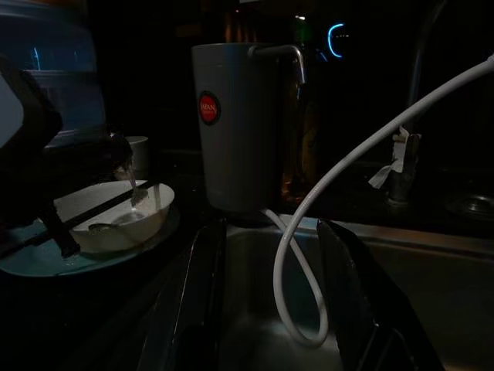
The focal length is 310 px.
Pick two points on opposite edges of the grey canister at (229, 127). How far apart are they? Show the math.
Physical span ≈ 11.0 cm
Endpoints: (200, 130), (275, 123)
Span in pixels = sqrt((275 - 200)^2 + (130 - 123)^2) = 75 px
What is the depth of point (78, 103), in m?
0.585
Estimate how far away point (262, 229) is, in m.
0.491
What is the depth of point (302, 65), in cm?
32.1
